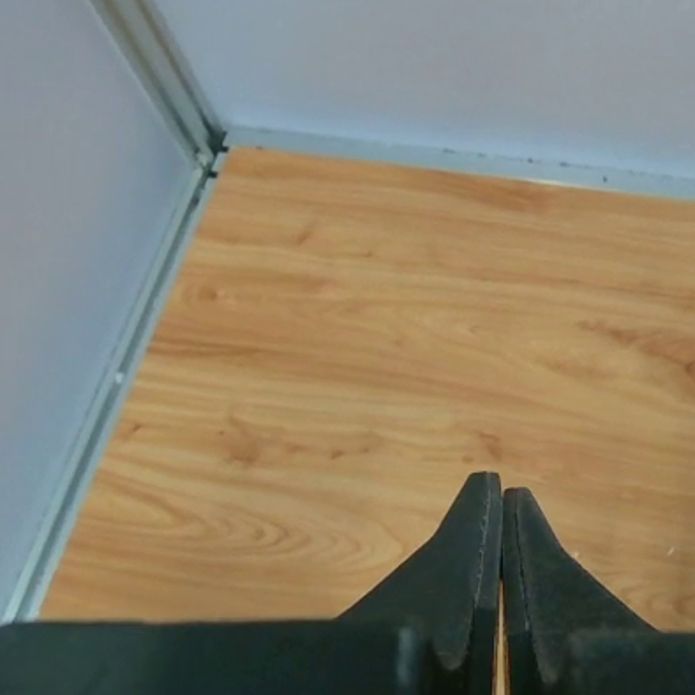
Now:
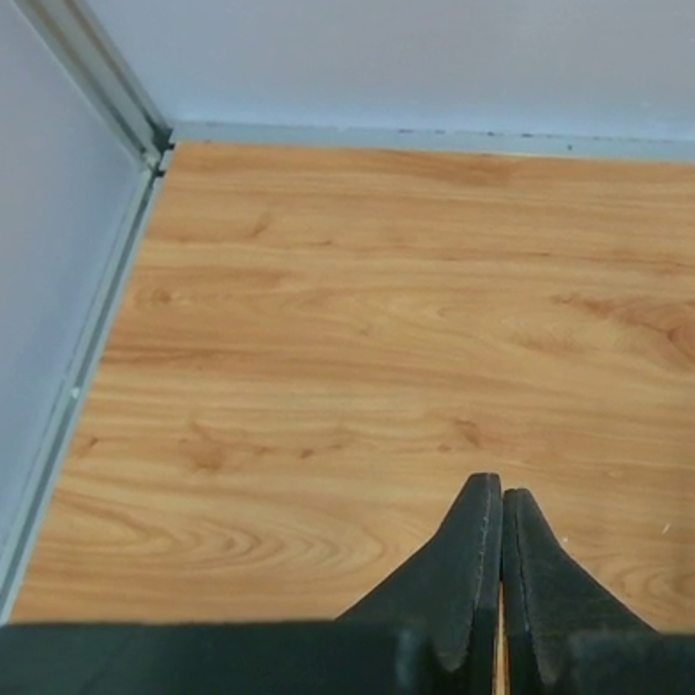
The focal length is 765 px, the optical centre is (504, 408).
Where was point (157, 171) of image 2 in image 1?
[210, 172]
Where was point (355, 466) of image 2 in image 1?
[382, 470]
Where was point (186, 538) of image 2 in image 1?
[218, 526]
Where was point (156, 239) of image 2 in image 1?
[206, 238]
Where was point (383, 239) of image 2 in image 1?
[422, 254]
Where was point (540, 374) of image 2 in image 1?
[563, 396]
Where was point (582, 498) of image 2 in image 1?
[595, 516]
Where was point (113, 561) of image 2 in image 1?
[149, 542]
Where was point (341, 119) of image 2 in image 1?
[388, 135]
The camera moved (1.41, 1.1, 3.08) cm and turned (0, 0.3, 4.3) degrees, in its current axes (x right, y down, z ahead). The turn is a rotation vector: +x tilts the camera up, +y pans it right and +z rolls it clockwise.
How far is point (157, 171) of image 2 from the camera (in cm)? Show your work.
Same point in image 1: (210, 172)
Lens distortion: small
Corrected for the turn = (210, 172) rotated by (0, -0.3, -4.3) degrees = (188, 194)
Parallax in x = 188 - 157 = 31 px
Pixels from centre = 188 - 504 = -316 px
Depth = (focal length * move right - pixels from centre * move ahead) / parallax = (765 * 1.41 - (-316) * 3.08) / 31 = (1078.65 - (-973.28)) / 31 = 2051.93 / 31 = 66.2 cm
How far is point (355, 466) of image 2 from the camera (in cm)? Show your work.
Same point in image 1: (382, 470)
Lens distortion: small
Corrected for the turn = (382, 470) rotated by (0, -0.3, -4.3) degrees = (383, 479)
Parallax in x = 383 - 355 = 28 px
Pixels from centre = 383 - 504 = -121 px
Depth = (focal length * move right - pixels from centre * move ahead) / parallax = (765 * 1.41 - (-121) * 3.08) / 28 = (1078.65 - (-372.68)) / 28 = 1451.33 / 28 = 51.8 cm
